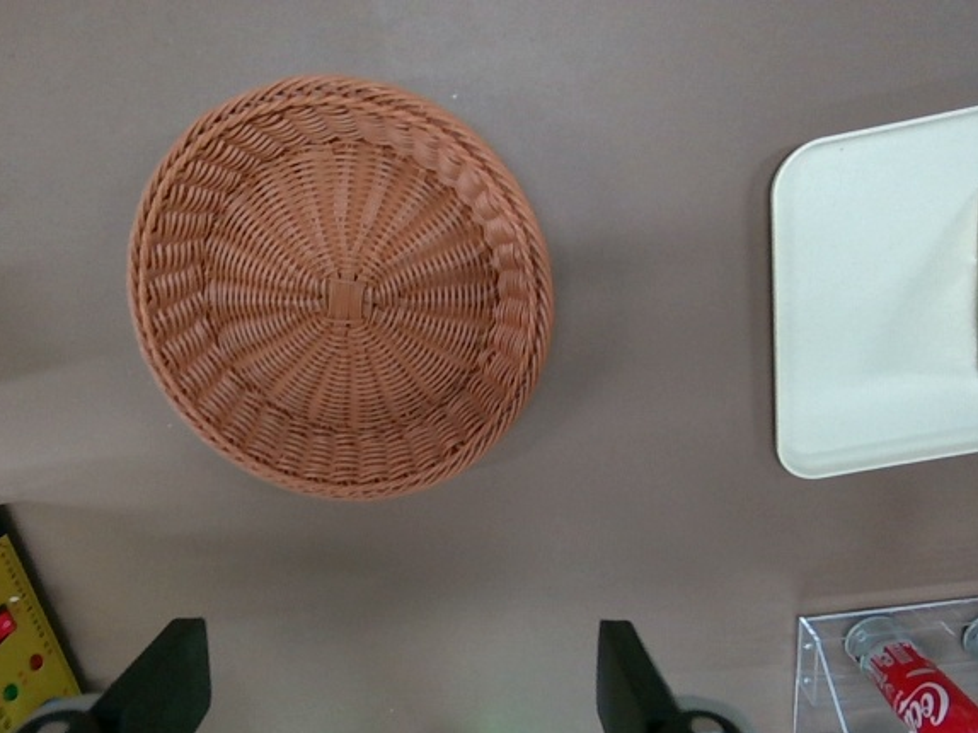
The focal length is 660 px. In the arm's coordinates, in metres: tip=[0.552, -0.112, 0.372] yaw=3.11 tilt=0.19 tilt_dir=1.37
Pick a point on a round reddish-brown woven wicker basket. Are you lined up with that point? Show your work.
Round reddish-brown woven wicker basket: at (341, 280)
Where the gripper would land: (452, 321)
Gap right in the picture ≈ -0.082 m
Gap up in the picture ≈ 0.031 m
Picture right, in the arm's axes = (cos(yaw), sin(yaw)) = (cos(3.11), sin(3.11)) = (-1.000, 0.032)
Picture up, in the arm's axes = (-sin(yaw), cos(yaw)) = (-0.032, -1.000)
Move = gap right × picture right + gap up × picture up = -0.082 × (-1.000, 0.032) + 0.031 × (-0.032, -1.000) = (0.081, -0.034) m
Target = tip + move = (0.552, -0.112) + (0.081, -0.034) = (0.633, -0.146) m
Length of the move = √(0.081² + (-0.034)²) = 0.088 m
Lined up (within 0.02 m)? 0.088 ≥ 0.02, so no
